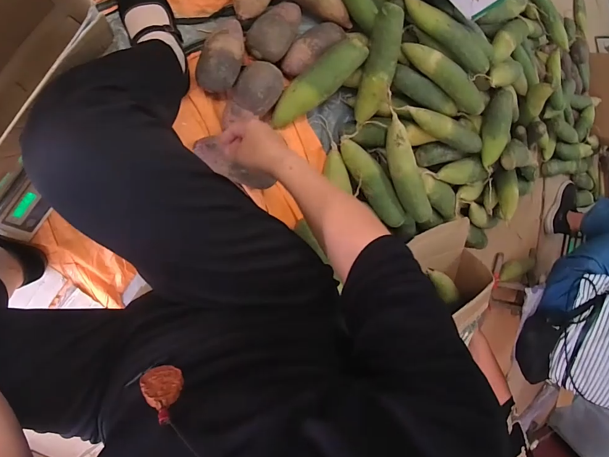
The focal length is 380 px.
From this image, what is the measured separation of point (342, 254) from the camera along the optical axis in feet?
1.279

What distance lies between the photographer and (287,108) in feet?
2.209

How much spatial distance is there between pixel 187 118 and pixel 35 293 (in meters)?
0.472

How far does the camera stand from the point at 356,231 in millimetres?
385

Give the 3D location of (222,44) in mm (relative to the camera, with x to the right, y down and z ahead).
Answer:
(-120, -305, 567)

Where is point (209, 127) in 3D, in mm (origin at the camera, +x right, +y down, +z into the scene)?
(-170, -186, 663)

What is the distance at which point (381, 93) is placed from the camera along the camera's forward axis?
2.234 feet

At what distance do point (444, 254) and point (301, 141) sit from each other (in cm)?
46.2

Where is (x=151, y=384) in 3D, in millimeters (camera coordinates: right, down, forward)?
(-112, 126, 263)

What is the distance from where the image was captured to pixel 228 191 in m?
0.373

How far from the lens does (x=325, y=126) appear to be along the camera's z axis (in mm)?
746

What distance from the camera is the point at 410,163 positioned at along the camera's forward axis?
72.3 centimetres

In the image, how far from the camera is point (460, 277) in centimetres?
94.9

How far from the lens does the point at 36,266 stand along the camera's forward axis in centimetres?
55.6
